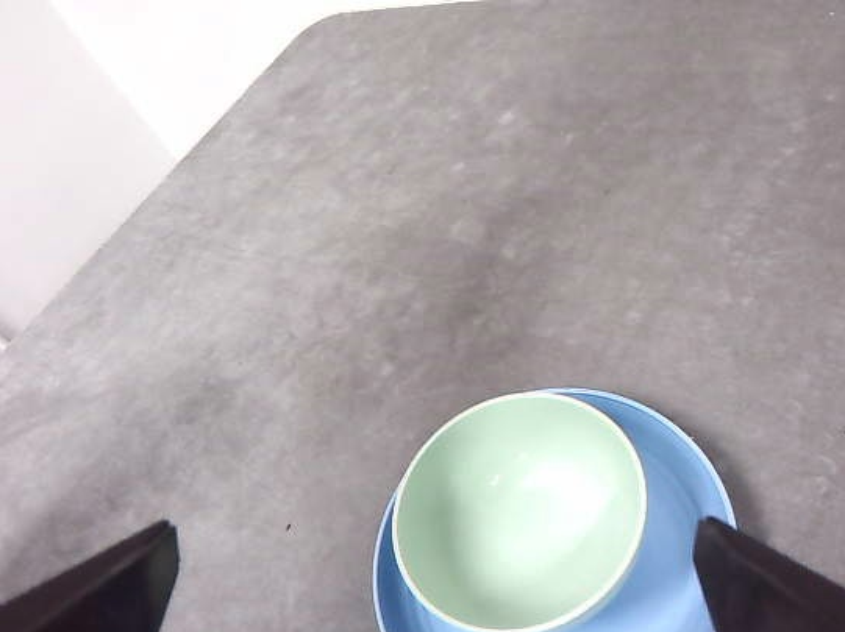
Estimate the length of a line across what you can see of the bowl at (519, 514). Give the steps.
Real span ~ 13.3 cm
Edges: (394, 514), (645, 514)
Apparent span = 645 - 394 = 251 px
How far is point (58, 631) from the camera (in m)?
0.090
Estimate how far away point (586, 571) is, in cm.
38.3
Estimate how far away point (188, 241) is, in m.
0.757
